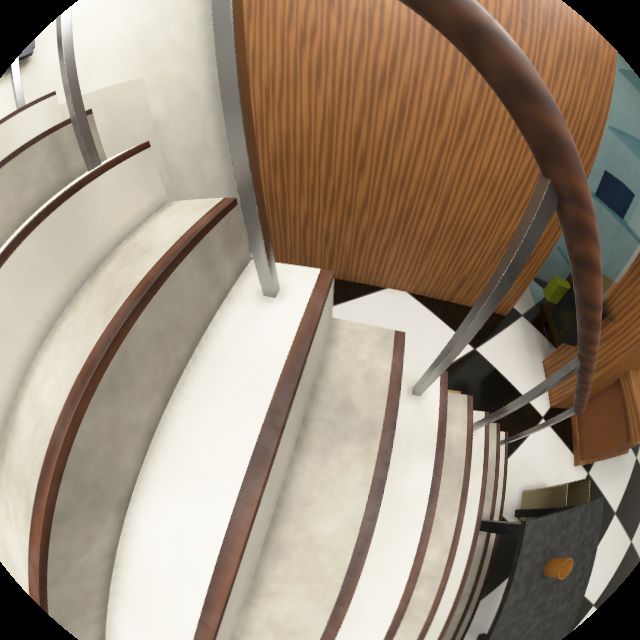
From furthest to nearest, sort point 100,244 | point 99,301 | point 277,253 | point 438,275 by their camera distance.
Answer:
1. point 277,253
2. point 438,275
3. point 100,244
4. point 99,301

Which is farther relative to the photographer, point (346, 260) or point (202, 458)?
point (346, 260)

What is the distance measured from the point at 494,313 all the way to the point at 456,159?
163.1cm

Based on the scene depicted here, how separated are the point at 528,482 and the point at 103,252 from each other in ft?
8.584

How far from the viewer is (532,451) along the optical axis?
3.985 feet

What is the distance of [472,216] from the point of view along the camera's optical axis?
1.445m

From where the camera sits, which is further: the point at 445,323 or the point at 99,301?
the point at 445,323

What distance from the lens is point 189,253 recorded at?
1.205 feet

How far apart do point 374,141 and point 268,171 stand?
83.6 cm

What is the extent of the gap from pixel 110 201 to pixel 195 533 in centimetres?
63.2

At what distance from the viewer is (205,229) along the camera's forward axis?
0.392 metres

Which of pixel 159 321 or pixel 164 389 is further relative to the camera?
pixel 164 389

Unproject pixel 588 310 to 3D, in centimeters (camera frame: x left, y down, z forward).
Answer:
(-52.2, -1.8, 25.9)

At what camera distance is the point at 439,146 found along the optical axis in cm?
114.5

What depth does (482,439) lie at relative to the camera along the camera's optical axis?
36.00 inches

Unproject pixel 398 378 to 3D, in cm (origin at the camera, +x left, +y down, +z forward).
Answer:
(-20.2, 15.0, 58.7)

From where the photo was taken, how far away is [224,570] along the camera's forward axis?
199mm

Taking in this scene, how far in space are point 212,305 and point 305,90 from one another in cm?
155.9

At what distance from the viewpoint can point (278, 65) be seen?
0.913 m

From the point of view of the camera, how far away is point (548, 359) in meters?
1.599

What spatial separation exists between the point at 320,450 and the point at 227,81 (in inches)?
26.64

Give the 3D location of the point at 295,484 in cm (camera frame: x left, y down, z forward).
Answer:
(5.3, 35.5, 43.7)

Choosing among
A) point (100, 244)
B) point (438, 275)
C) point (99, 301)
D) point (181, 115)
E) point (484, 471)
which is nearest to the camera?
point (99, 301)
